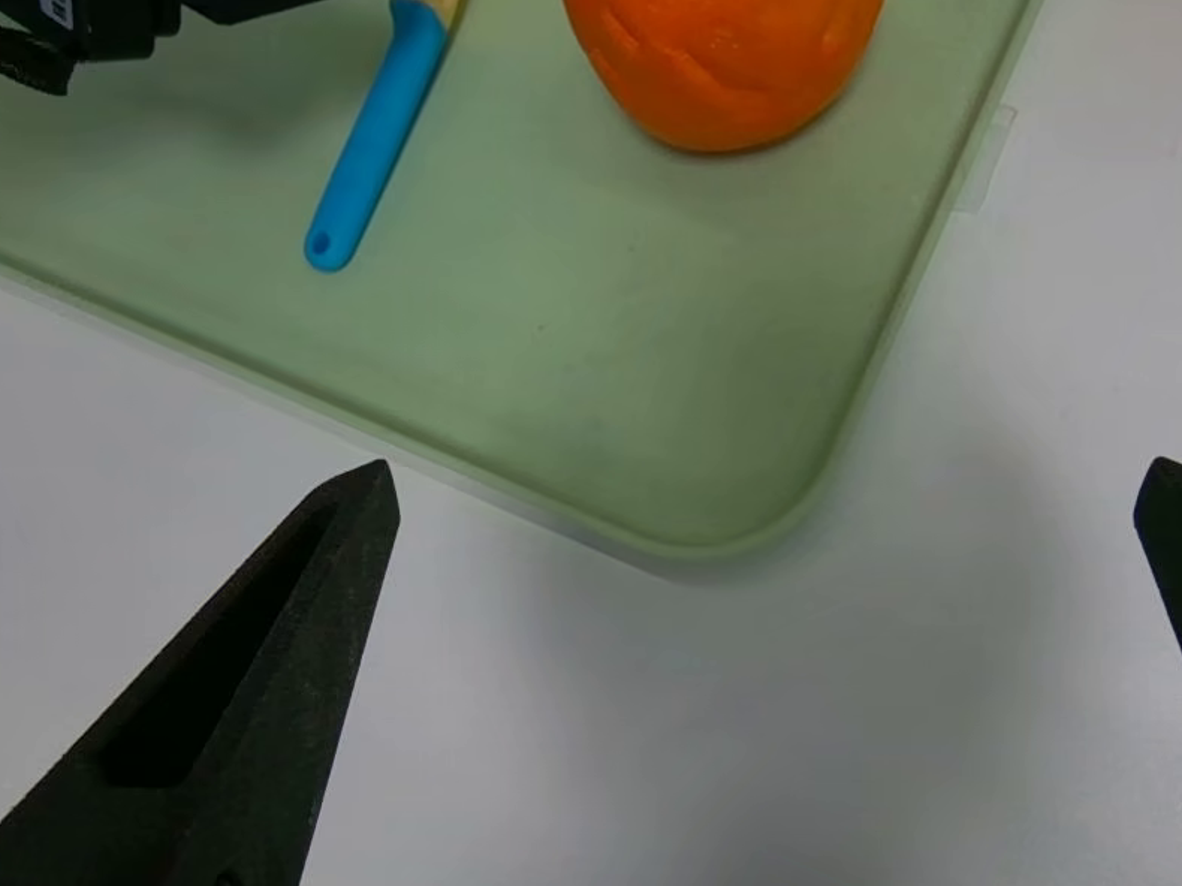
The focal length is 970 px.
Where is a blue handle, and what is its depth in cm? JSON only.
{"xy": [415, 50], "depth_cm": 26.9}
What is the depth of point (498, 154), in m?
0.268
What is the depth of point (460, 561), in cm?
24.6
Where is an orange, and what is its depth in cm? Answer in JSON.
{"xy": [721, 60], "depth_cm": 20.2}
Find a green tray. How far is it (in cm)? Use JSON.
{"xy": [602, 319], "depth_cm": 25.0}
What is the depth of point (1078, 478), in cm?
21.8
